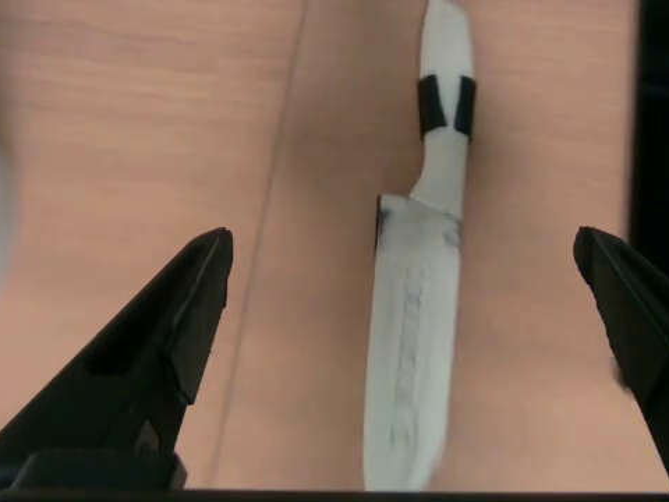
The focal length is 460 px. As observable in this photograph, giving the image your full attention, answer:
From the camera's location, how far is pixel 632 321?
0.092 meters

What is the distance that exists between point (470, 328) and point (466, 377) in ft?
0.079

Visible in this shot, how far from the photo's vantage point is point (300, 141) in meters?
0.256

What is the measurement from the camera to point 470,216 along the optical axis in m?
0.236

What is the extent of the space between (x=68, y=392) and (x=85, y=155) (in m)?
0.231

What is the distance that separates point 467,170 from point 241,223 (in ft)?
0.411

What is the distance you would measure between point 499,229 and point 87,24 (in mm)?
271

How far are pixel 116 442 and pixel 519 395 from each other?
0.198m

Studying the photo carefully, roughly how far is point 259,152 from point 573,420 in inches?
8.44

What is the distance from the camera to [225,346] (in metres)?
0.239

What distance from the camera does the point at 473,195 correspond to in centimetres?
23.8

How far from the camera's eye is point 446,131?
22.7 centimetres

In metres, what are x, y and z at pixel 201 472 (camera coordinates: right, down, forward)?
(-0.065, 0.109, 0.229)

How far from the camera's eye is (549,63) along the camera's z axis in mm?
247

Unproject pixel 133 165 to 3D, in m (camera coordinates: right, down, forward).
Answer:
(-0.112, -0.048, 0.264)

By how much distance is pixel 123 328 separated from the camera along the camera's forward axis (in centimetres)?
8.6

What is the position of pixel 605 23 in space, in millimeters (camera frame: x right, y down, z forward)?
(157, -132, 248)

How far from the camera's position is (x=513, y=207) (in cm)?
23.4
